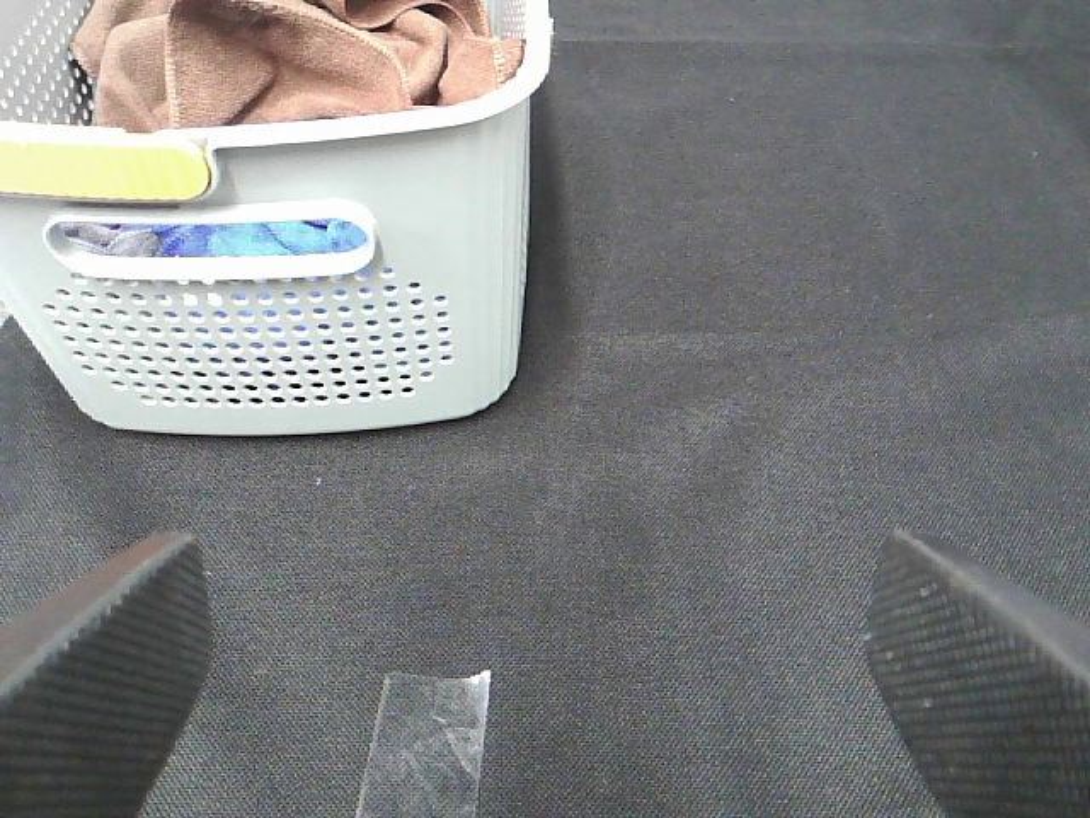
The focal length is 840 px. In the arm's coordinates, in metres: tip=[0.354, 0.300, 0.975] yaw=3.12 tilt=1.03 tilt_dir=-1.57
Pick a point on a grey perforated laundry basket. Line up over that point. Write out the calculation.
Grey perforated laundry basket: pixel (288, 343)
Where the gripper would land: below the image
Error right in the image: about -0.112 m
Error up in the image: about 0.192 m
Image right, in the arm's axes = (cos(yaw), sin(yaw)) = (cos(3.12), sin(3.12)) = (-1.000, 0.022)
Image up, in the arm's axes = (-sin(yaw), cos(yaw)) = (-0.022, -1.000)
Move = error right * image right + error up * image up = -0.112 * (-1.000, 0.022) + 0.192 * (-0.022, -1.000) = (0.108, -0.194) m
Target = tip + move = (0.354, 0.300) + (0.108, -0.194) = (0.462, 0.106) m
Distance to move = sqrt(0.108^2 + (-0.194)^2) = 0.222 m
Lined up before moving (within 0.02 m)? 0.222 >= 0.02, so no
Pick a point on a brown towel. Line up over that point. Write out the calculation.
Brown towel: pixel (288, 58)
Where the gripper would land: below the image
Error right in the image: about -0.135 m
Error up in the image: about 0.358 m
Image right, in the arm's axes = (cos(yaw), sin(yaw)) = (cos(3.12), sin(3.12)) = (-1.000, 0.022)
Image up, in the arm's axes = (-sin(yaw), cos(yaw)) = (-0.022, -1.000)
Move = error right * image right + error up * image up = -0.135 * (-1.000, 0.022) + 0.358 * (-0.022, -1.000) = (0.127, -0.361) m
Target = tip + move = (0.354, 0.300) + (0.127, -0.361) = (0.481, -0.061) m
Distance to move = sqrt(0.127^2 + (-0.361)^2) = 0.383 m
Lined up before moving (within 0.02 m)? 0.383 >= 0.02, so no
